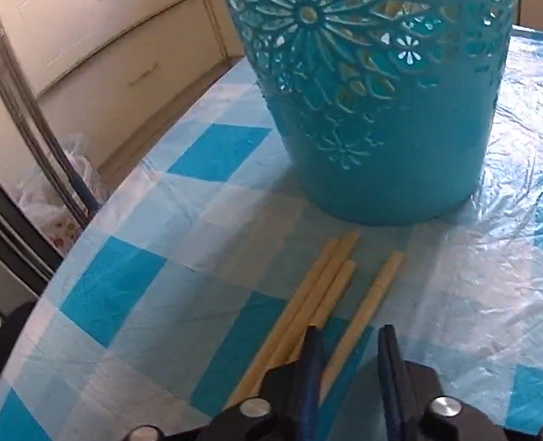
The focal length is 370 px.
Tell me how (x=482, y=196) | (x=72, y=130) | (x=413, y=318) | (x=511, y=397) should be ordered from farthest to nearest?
(x=72, y=130), (x=482, y=196), (x=413, y=318), (x=511, y=397)

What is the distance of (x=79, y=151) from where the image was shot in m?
0.816

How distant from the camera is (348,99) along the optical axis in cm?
11.3

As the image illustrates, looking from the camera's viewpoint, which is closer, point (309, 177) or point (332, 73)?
point (332, 73)

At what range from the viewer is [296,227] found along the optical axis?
17.2 cm

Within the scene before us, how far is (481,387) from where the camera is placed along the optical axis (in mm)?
96

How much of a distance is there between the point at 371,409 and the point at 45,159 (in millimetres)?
578

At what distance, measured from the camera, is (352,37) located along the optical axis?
0.094 metres

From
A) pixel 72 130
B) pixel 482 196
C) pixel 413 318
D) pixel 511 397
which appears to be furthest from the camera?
pixel 72 130

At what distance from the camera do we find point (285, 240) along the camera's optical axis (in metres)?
0.168

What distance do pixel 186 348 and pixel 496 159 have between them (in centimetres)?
17.8

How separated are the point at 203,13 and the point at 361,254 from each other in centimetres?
140.5

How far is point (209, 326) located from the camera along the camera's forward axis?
0.148m

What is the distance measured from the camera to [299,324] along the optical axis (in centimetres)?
13.2

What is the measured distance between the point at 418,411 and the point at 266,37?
0.387 ft

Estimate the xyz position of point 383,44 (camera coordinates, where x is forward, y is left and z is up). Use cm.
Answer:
(9.3, -3.0, 5.1)

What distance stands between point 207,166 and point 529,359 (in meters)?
0.203

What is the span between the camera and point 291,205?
0.183 m

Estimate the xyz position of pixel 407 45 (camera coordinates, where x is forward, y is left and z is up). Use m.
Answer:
(0.092, -0.037, 0.052)

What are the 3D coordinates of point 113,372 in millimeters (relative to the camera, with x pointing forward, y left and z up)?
(145, 75, -65)

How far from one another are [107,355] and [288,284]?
0.093 m

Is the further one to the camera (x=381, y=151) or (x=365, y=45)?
(x=381, y=151)

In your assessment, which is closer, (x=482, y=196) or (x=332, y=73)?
(x=332, y=73)
